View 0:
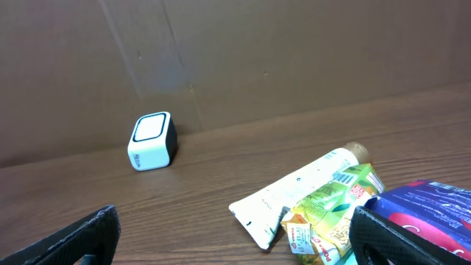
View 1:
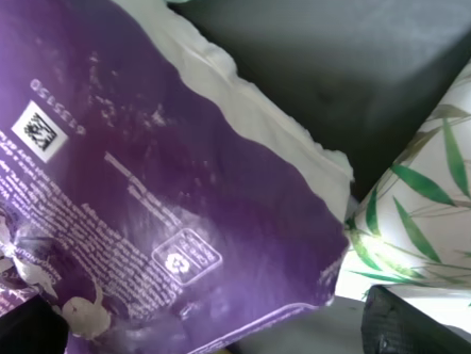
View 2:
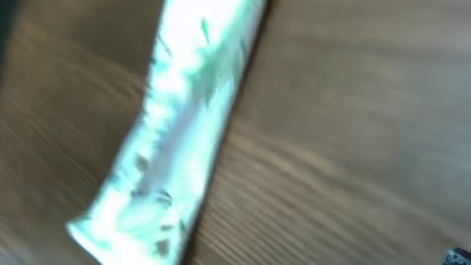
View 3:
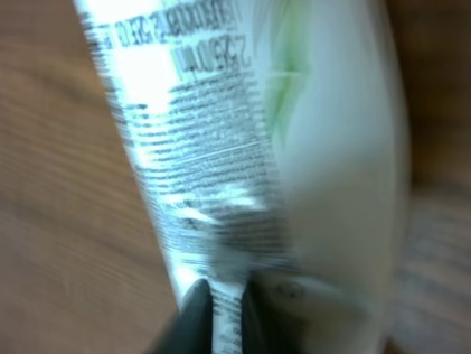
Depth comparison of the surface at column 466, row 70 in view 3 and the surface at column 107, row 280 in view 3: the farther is the surface at column 107, row 280 in view 3.
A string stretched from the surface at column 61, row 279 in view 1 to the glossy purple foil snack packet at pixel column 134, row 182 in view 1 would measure 1.2 inches.
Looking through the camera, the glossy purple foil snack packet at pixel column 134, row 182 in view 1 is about 2.7 inches away.
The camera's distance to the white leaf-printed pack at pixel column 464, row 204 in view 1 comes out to 3.1 inches.
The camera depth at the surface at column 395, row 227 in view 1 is 3.3 inches.
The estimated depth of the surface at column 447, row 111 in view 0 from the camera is 18.0 inches.
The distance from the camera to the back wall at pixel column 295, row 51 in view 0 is 21.5 inches.
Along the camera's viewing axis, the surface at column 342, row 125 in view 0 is 19.8 inches out.
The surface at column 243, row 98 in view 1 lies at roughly 3.3 inches from the camera.
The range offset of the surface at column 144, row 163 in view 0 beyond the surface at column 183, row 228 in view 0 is 6.8 inches.
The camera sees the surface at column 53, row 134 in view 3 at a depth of 5.5 inches.
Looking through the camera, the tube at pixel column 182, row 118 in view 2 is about 9.4 inches away.
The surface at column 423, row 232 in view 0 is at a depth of 6.8 inches.
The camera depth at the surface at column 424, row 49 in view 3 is 3.2 inches.
